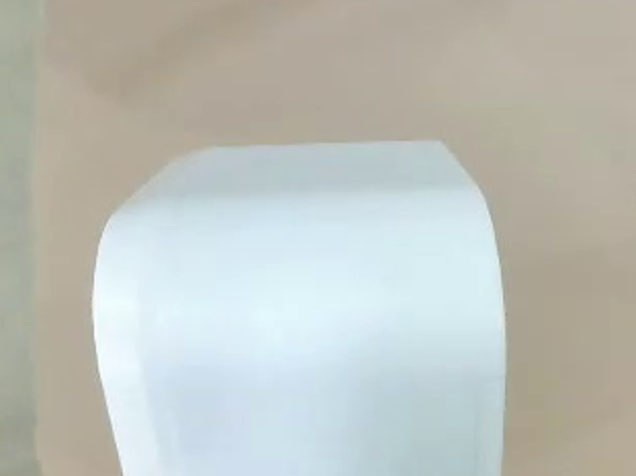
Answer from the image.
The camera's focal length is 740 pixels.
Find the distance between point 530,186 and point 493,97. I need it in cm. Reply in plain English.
Going straight from point 530,186 to point 493,97 covers 4.6 centimetres.
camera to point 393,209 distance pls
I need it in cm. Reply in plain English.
The depth of point 393,209 is 8.8 centimetres.
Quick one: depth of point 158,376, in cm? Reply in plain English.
In camera coordinates, point 158,376 has a depth of 8.3 centimetres.
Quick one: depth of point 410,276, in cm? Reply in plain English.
The depth of point 410,276 is 8.3 centimetres.
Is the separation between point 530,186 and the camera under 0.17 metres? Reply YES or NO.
NO
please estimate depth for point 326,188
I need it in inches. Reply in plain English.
The distance between the lens and point 326,188 is 3.6 inches.
